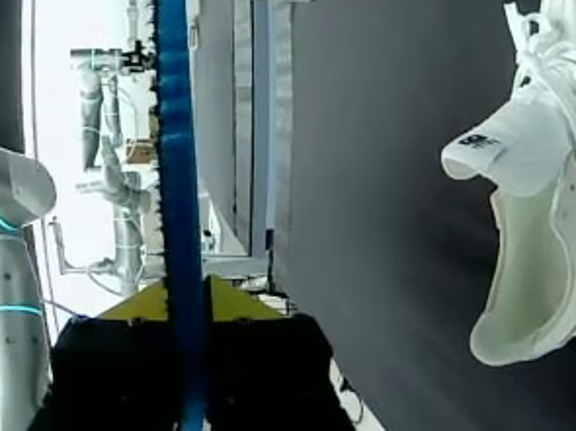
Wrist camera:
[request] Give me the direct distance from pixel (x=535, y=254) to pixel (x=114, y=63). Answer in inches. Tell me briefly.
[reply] As the crow flies, pixel (x=535, y=254) to pixel (x=114, y=63) is 62.9 in.
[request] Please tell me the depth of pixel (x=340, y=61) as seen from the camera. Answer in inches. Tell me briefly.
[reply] In this image, the depth of pixel (x=340, y=61) is roughly 25.7 in.
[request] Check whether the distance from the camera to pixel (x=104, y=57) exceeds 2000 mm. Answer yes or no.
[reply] no
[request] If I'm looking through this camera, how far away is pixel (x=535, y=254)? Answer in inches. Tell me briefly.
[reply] Seen from the camera, pixel (x=535, y=254) lies at a depth of 11.2 in.
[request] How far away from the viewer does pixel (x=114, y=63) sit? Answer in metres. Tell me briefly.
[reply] Along the camera's viewing axis, pixel (x=114, y=63) is 1.448 m out.
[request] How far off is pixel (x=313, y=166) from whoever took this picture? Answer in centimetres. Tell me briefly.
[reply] The distance between the lens and pixel (x=313, y=166) is 82.5 cm.
